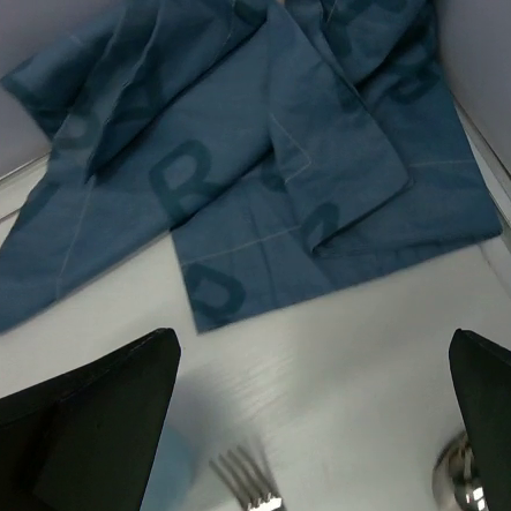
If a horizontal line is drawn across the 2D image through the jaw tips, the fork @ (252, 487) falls below it.
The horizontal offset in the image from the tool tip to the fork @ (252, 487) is 3.8 centimeters to the left.
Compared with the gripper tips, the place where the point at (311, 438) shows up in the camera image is lower.
